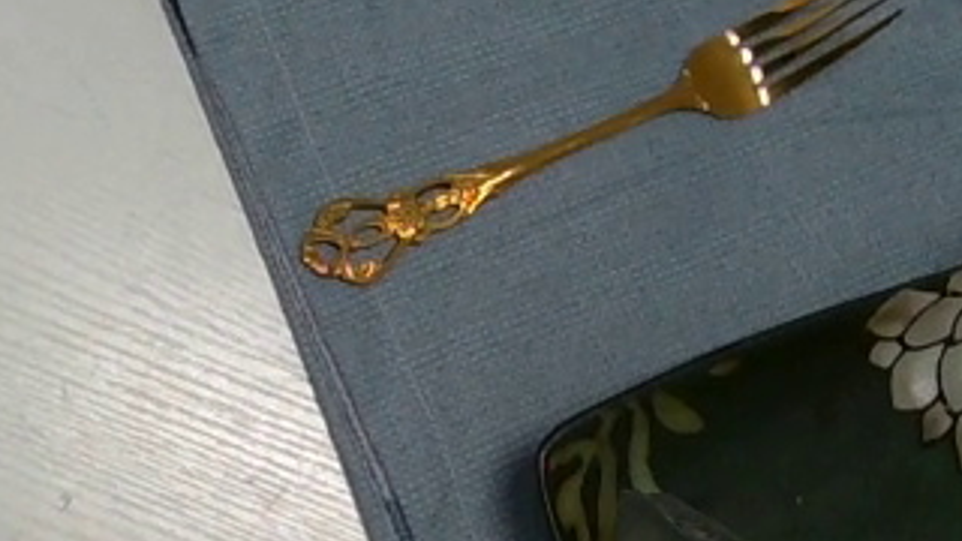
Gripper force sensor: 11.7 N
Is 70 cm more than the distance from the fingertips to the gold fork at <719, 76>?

Yes

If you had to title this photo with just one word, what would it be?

Tableware

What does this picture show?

It shows a decorative golden fork resting on a blue-grey cloth beside a dark, floral-patterned piece that looks like a plate or tray.

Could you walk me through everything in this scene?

An ornate gold fork with an openwork floral handle lies on a blue-grey cloth. At the lower right is part of a dark, glossy item with rounded corners, decorated with green leaves and a pale flower. To the left, past the edge of the cloth, is a pale surface with fine lines running across it.

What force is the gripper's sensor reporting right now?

The gripper force sensor reads 11.7 N.

